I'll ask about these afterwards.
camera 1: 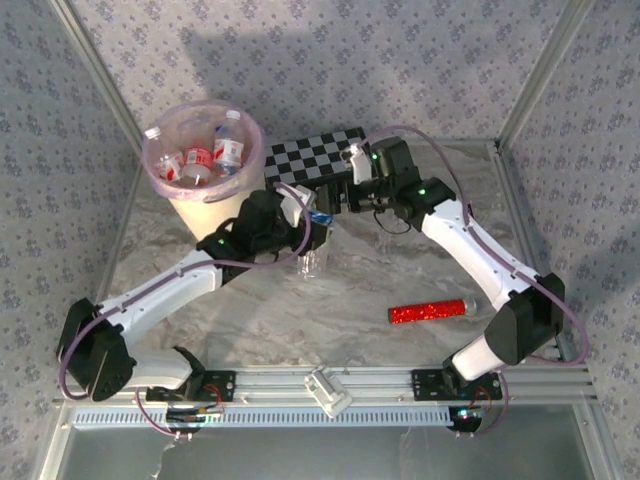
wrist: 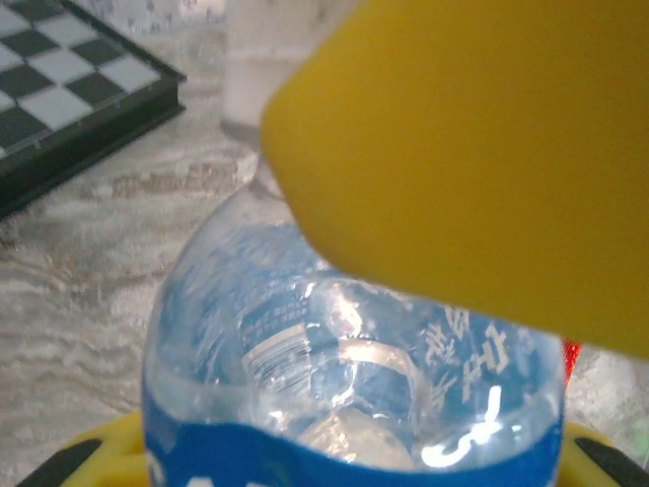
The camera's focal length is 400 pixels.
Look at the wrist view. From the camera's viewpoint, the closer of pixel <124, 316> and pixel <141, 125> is pixel <124, 316>.
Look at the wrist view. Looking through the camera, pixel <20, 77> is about 34 centimeters away.
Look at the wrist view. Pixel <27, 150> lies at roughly 31 centimeters from the camera.
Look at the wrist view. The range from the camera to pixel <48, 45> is 38 centimeters.
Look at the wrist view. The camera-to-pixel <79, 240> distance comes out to 32 centimeters.
